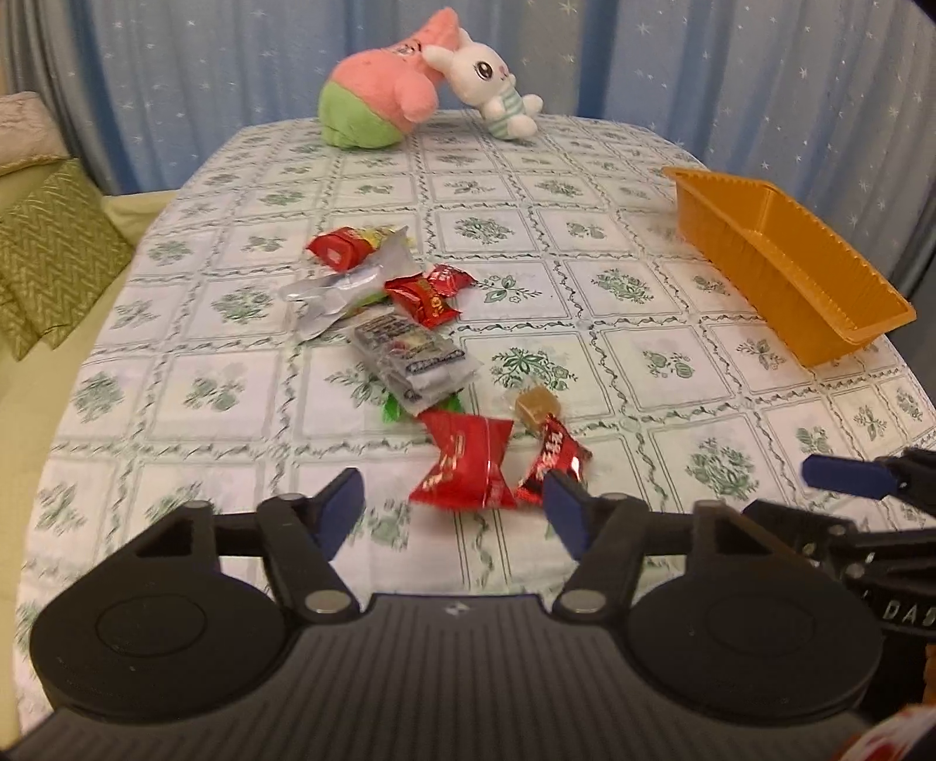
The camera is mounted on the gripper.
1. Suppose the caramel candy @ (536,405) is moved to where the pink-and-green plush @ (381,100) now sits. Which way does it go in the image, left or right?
Left.
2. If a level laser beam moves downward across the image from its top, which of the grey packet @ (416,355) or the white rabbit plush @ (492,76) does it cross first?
The white rabbit plush.
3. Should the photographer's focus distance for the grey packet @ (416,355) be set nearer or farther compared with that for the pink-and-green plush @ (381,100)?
Nearer.
